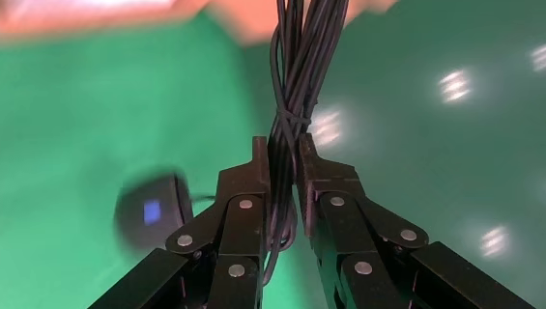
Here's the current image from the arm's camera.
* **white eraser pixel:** not in the image
